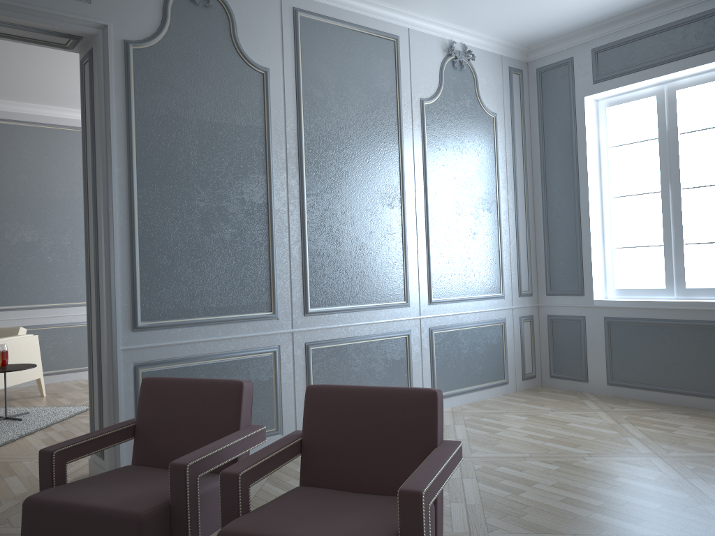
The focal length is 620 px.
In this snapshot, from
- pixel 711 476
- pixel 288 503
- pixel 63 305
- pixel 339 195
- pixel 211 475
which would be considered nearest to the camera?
pixel 288 503

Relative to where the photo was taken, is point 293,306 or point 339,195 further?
point 339,195

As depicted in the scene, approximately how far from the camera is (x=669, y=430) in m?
3.59

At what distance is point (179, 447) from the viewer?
7.17 ft

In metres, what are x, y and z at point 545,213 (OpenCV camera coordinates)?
(1.52, -0.35, 4.99)

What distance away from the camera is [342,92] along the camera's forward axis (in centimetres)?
390

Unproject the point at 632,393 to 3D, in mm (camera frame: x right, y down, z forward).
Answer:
(1974, 983, 4448)

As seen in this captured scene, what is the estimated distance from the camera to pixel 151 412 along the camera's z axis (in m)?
2.26

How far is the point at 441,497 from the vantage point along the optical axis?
6.08ft

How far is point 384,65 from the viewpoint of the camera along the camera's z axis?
413cm

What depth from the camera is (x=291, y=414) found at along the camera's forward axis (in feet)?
11.7

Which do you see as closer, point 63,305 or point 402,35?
point 402,35

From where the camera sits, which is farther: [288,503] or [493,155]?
[493,155]

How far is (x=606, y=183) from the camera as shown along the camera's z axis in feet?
15.6

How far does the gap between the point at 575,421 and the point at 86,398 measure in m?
3.92

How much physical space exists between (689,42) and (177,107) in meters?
3.32

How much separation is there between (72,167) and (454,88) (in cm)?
405

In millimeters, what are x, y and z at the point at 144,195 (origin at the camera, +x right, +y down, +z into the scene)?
(-1067, -307, 3096)

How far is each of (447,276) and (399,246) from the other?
50 cm

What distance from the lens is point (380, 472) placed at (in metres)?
1.87

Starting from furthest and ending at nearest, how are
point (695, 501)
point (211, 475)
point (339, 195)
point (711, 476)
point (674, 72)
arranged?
point (674, 72)
point (339, 195)
point (711, 476)
point (695, 501)
point (211, 475)

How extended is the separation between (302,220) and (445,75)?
5.52 feet

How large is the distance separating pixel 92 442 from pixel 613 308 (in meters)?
3.72
